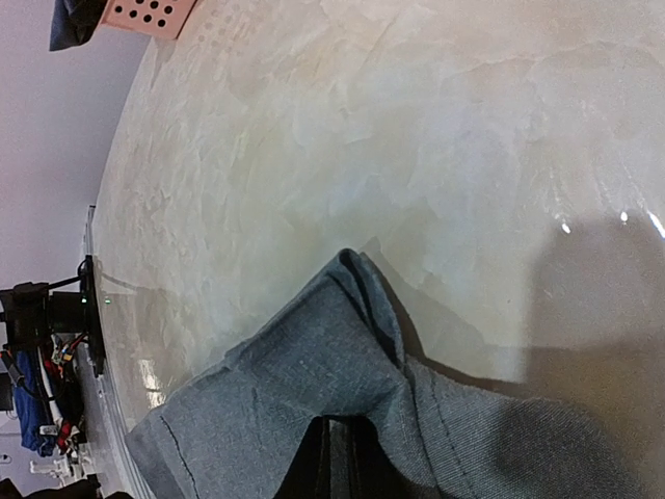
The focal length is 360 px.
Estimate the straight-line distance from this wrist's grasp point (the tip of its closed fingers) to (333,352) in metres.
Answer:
0.023

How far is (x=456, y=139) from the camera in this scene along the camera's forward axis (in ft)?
0.299

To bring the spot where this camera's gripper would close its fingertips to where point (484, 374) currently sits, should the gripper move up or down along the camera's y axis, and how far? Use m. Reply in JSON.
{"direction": "up", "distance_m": 0.021}

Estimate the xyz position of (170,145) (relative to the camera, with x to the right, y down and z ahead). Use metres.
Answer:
(-0.126, -0.080, 0.246)

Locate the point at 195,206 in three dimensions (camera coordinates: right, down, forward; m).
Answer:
(-0.082, -0.025, 0.199)

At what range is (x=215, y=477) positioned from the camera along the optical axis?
13.8 centimetres

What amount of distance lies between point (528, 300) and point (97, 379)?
1.841 ft

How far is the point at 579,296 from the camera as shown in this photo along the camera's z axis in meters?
0.067

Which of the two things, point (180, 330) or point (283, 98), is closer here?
point (283, 98)

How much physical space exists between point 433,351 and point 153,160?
28.1 cm

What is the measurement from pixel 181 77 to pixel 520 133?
0.275 metres

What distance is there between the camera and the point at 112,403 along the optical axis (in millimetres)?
357

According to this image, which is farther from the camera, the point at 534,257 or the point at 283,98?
the point at 283,98

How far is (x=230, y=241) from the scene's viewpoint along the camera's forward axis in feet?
0.547

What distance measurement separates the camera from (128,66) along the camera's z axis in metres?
0.422

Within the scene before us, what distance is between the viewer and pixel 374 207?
109 millimetres

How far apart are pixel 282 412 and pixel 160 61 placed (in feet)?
1.218

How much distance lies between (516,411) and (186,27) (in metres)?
0.374

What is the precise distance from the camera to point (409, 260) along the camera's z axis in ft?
0.325

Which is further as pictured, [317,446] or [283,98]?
[283,98]

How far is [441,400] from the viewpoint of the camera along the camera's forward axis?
3.24 inches

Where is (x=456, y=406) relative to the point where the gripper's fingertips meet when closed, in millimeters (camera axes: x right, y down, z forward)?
(29, -13, -14)

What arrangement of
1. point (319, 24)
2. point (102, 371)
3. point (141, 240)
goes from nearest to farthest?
1. point (319, 24)
2. point (141, 240)
3. point (102, 371)

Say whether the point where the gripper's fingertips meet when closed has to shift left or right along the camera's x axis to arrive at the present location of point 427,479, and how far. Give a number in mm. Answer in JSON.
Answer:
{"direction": "right", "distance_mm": 23}

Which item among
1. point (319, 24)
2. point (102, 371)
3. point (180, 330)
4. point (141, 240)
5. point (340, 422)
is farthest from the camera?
point (102, 371)

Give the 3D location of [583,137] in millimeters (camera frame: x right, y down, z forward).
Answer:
(59, -26, 67)

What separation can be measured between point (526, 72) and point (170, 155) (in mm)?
242
